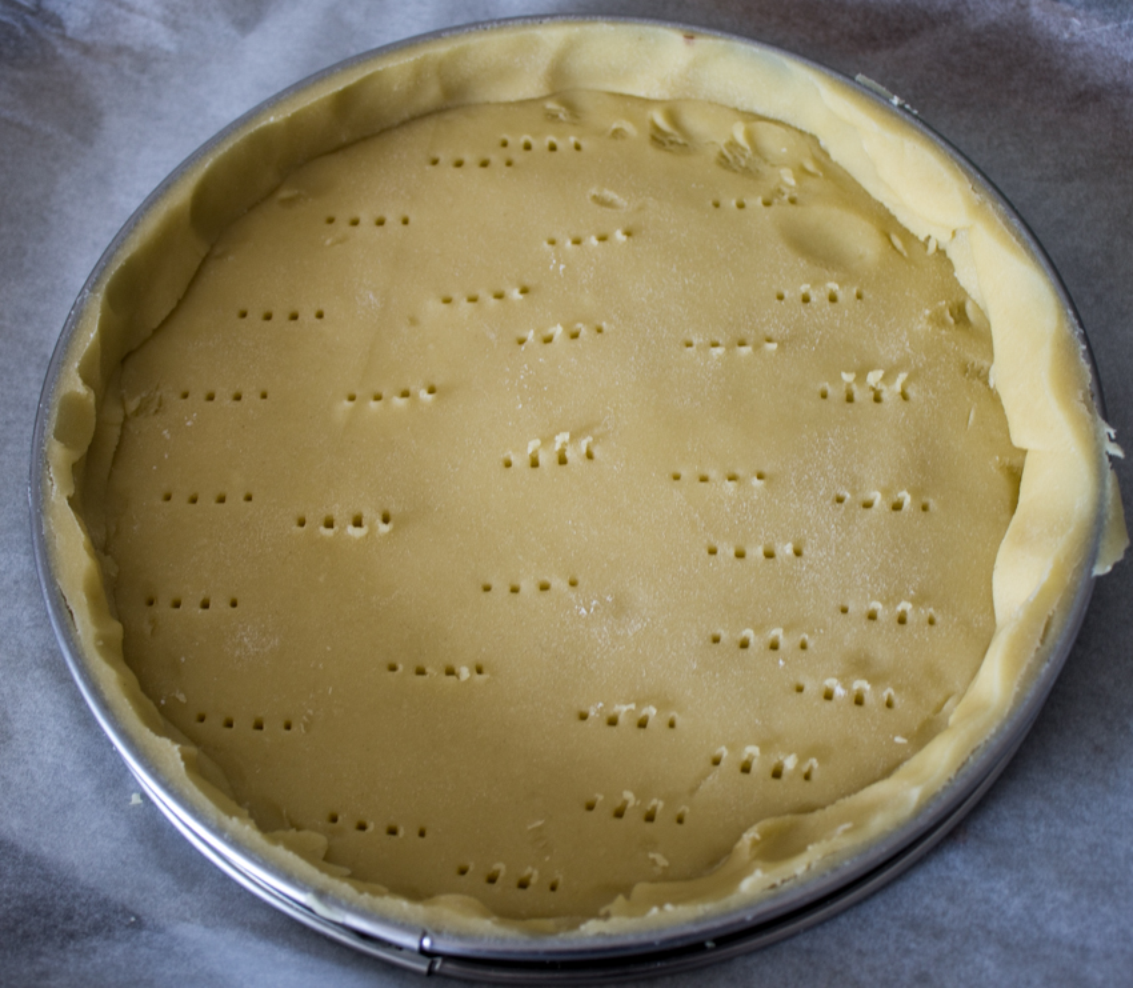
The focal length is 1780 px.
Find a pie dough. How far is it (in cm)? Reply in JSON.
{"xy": [576, 480], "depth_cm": 43.7}
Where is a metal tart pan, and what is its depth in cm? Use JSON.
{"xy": [556, 952], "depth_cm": 37.7}
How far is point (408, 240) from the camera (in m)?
0.473
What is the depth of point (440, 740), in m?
0.411
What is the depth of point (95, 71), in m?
0.532
